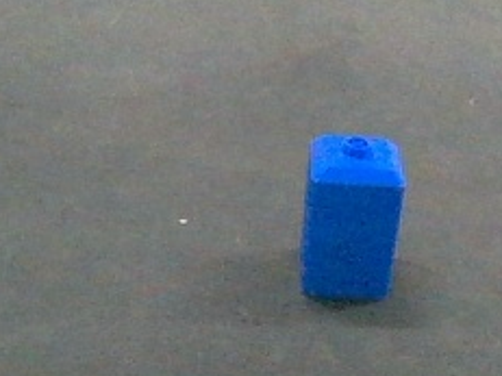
**How much jaw opening does the blue crate seen at (355, 194) require?
a) 0.089 m
b) 0.045 m
c) 0.175 m
d) 0.342 m**
b

**how long the blue crate seen at (355, 194) is?
a) 0.052 m
b) 0.211 m
c) 0.133 m
d) 0.083 m**
d

